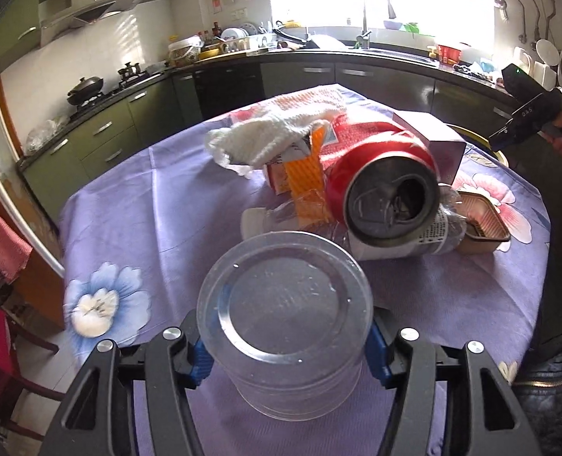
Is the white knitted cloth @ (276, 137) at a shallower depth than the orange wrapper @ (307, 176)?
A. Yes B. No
A

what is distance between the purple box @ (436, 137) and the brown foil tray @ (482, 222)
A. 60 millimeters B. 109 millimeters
B

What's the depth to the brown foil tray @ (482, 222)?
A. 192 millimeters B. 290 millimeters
A

